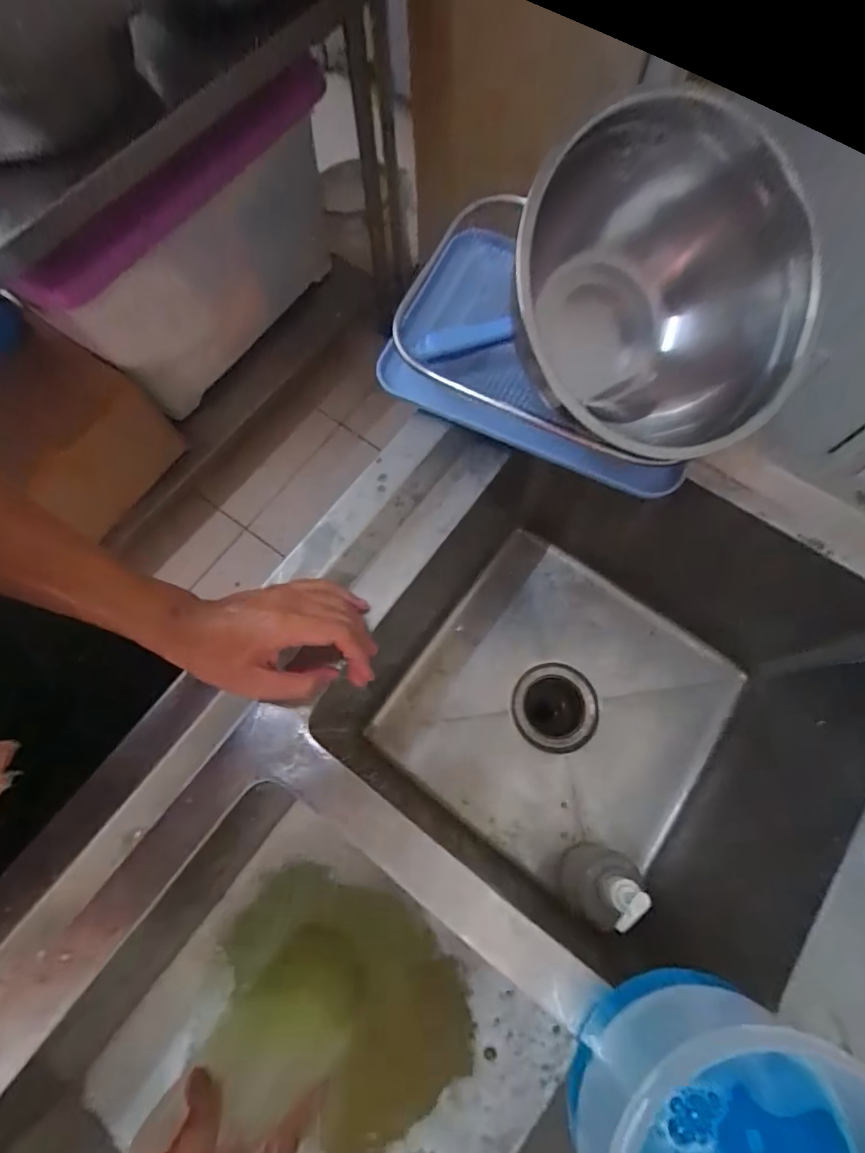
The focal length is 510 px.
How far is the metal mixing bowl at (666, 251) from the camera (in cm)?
39.4
